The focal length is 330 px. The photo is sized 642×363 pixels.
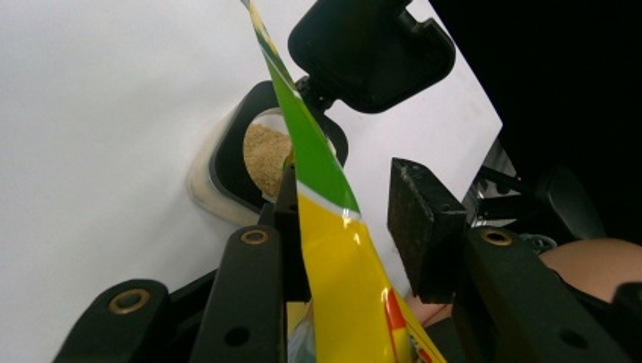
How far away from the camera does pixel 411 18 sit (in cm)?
15.4

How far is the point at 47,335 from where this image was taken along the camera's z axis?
0.185 metres

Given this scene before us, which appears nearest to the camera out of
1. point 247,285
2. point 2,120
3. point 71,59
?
point 247,285

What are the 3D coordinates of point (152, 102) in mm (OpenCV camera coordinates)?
(-120, -56, 232)

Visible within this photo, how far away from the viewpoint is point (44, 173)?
0.637 ft

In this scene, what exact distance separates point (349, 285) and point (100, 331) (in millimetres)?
48

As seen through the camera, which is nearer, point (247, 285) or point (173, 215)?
point (247, 285)

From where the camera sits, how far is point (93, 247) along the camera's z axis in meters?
0.202

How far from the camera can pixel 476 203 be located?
1.466 metres

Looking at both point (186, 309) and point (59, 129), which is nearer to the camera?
point (186, 309)

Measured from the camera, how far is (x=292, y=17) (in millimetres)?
307

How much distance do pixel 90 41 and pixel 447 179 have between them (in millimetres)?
364

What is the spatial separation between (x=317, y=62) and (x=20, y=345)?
0.226 m

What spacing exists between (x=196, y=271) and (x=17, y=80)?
6.24 inches

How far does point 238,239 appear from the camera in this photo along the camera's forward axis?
7.3cm

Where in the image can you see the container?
(205, 188)

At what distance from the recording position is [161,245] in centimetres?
22.2

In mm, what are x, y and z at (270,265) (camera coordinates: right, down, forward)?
(-10, 17, 65)

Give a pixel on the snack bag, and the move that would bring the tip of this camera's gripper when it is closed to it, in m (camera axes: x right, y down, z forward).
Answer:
(333,250), offset (-0.007, 0.015, -0.032)
